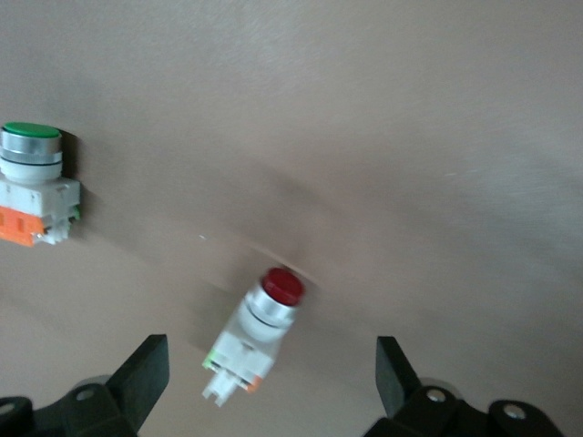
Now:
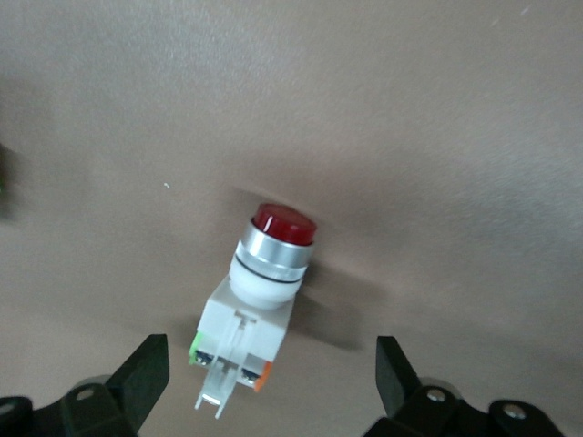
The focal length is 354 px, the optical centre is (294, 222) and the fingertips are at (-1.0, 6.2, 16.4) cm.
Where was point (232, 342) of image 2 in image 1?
[235, 360]
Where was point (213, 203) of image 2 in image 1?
[235, 255]
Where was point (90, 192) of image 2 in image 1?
[144, 232]
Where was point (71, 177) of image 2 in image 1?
[132, 218]
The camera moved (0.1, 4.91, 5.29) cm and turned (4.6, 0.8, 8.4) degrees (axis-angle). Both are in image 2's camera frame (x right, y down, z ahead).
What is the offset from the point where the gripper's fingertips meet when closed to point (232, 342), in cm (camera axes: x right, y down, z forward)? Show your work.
Match in image 1: (235, 360)
Lens distortion: small
Corrected for the turn = (235, 360) rotated by (-4.6, -0.8, -8.4) degrees = (251, 402)
Parallax in y = 402 - 342 = 60 px
Pixels from centre = 402 - 222 = 180 px
Depth = (focal length × move down - pixels from centre × move ahead) / parallax = (354 × 4.91 - 180 × 5.29) / 60 = (1738.14 - 952.2) / 60 = 785.94 / 60 = 13.1 cm
Right of the camera = (x - centre x) × depth / focal length = (232 - 294) × 13.1 / 354 = -2.3 cm
Down from the camera = (y - centre y) × depth / focal length = (342 - 222) × 13.1 / 354 = 4.4 cm
From the fingertips = (right, down, depth) - fingertips = (-2.3, 4.4, 13.1) - (-1.0, 6.2, 16.4) = (-1.3, -1.8, -3.3) cm
Between the fingers? no
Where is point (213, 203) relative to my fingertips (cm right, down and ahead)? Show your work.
Match in image 1: (235, 255)
Lens distortion: small
Corrected for the turn = (235, 255) rotated by (-4.6, -0.8, -8.4) degrees = (237, 293)
Parallax in y = 293 - 203 = 90 px
Pixels from centre = 293 - 222 = 71 px
Depth = (focal length × move down - pixels from centre × move ahead) / parallax = (354 × 4.91 - 71 × 5.29) / 90 = (1738.14 - 375.59) / 90 = 1362.55 / 90 = 15.1 cm
Right of the camera = (x - centre x) × depth / focal length = (213 - 294) × 15.1 / 354 = -3.5 cm
Down from the camera = (y - centre y) × depth / focal length = (203 - 222) × 15.1 / 354 = -0.8 cm
From the fingertips = (right, down, depth) - fingertips = (-3.5, -0.8, 15.1) - (-1.0, 6.2, 16.4) = (-2.5, -7.0, -1.3) cm
Between the fingers? no
